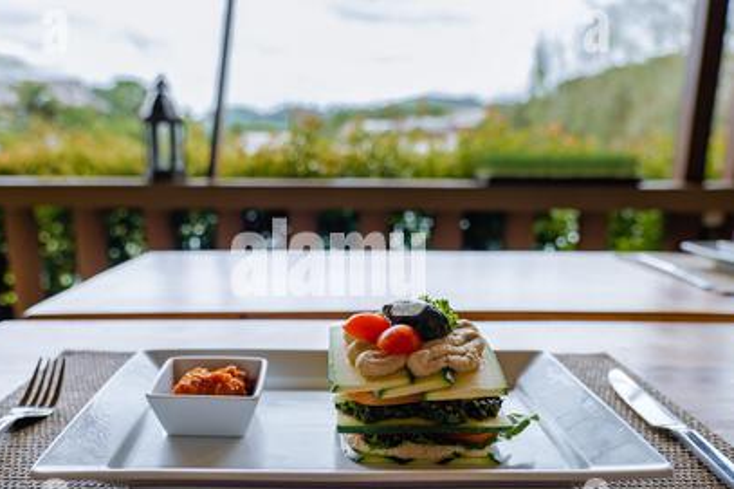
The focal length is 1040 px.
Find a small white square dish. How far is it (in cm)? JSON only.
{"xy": [206, 405], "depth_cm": 49.6}
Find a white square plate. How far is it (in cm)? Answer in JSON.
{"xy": [314, 437], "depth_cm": 50.9}
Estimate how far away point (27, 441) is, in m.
0.509
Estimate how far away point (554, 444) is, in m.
0.497
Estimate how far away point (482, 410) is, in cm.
47.0
